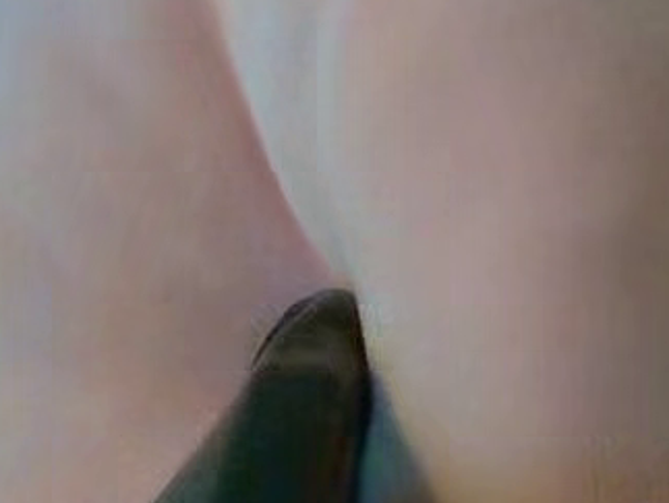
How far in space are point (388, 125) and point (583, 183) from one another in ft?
0.061

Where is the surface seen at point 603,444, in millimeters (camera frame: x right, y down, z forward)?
(21, 15, 65)

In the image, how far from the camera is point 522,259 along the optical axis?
0.070 m

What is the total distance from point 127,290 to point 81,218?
0.011 meters

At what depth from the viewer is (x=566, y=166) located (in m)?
0.070

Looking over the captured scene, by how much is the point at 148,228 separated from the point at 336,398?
0.151 feet

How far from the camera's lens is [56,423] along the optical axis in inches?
4.18

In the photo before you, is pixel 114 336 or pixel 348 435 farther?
pixel 114 336

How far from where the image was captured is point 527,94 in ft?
0.235

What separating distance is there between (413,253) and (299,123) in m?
0.022

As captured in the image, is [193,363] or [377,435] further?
[193,363]

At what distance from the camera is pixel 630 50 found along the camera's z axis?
7.2 centimetres

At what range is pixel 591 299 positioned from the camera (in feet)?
0.224

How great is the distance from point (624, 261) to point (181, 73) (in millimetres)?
61

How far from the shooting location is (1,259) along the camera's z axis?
113 millimetres

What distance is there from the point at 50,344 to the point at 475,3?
2.64 inches

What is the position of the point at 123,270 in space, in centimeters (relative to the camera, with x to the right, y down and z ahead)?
(-2.6, 0.2, 10.8)

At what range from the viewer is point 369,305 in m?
0.078

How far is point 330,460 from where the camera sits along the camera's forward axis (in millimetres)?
67

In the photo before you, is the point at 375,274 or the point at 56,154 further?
the point at 56,154

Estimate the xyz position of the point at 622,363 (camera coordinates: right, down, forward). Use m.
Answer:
(0.023, 0.009, 0.067)
